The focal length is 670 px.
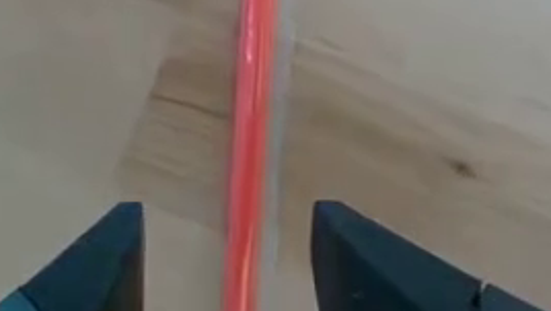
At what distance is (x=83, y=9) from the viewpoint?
136 mm

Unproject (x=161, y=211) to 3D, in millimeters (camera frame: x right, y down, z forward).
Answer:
(-25, 12, 143)

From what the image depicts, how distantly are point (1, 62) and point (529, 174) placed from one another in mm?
116

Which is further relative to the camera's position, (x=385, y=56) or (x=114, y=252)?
(x=385, y=56)

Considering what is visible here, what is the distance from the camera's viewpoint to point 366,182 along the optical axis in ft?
0.484

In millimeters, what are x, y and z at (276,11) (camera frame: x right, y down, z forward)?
(0, -30, 141)

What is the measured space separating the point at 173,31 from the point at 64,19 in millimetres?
23

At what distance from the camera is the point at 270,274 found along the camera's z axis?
0.483 feet

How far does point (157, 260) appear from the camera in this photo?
144mm

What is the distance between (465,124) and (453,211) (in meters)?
0.019

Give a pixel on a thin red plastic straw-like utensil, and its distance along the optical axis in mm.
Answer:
(249, 66), 141 mm

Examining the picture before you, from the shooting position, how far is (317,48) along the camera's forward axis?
14.3 centimetres

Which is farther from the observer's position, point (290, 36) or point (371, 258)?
point (290, 36)

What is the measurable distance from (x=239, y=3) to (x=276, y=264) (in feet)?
0.185

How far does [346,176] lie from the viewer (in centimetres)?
14.7

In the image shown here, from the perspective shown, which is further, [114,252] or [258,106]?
[258,106]

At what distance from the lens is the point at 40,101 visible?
137 mm

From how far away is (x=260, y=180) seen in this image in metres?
0.144
